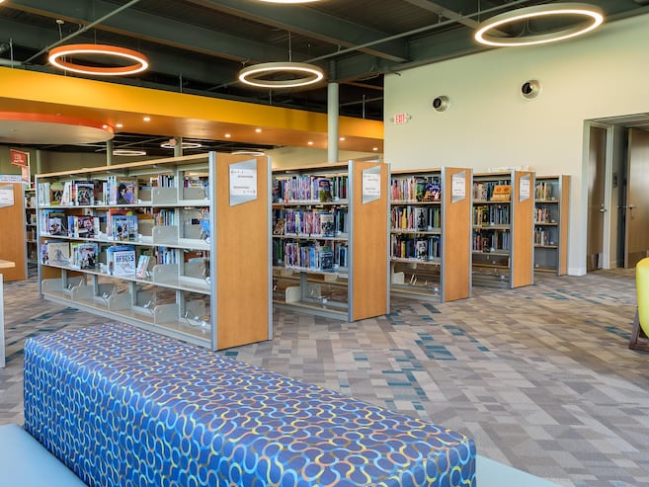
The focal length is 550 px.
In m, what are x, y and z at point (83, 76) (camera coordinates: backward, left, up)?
(-11.16, 5.27, 3.60)

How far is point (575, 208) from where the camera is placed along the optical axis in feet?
33.7

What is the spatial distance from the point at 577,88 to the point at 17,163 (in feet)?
40.7

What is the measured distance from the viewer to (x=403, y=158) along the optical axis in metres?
12.6

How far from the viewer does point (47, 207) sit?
734cm

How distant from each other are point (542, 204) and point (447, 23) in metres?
3.81

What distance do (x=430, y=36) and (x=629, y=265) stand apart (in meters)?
6.03

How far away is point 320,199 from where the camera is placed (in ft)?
21.8

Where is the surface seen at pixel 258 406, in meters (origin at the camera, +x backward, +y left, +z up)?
(-1.28, 0.17, -0.37)

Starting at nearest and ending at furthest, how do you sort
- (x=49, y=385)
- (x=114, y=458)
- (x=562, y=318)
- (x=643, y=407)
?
(x=114, y=458), (x=49, y=385), (x=643, y=407), (x=562, y=318)

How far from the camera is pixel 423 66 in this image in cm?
1204

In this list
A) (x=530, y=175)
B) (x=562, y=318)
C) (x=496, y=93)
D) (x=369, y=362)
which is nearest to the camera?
(x=369, y=362)

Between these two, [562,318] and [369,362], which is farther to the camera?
[562,318]

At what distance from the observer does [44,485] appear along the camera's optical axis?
1.54 metres

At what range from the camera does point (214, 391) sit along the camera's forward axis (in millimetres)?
1385

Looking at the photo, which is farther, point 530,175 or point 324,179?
point 530,175

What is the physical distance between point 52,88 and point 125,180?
5.42 metres

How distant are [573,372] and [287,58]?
919 cm

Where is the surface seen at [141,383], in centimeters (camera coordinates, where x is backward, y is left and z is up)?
(-143, 50, -37)

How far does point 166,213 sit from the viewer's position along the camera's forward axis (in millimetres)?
5909

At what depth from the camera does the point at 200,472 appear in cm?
119

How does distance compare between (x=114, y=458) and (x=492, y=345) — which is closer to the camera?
(x=114, y=458)

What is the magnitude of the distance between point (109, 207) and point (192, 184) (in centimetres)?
150
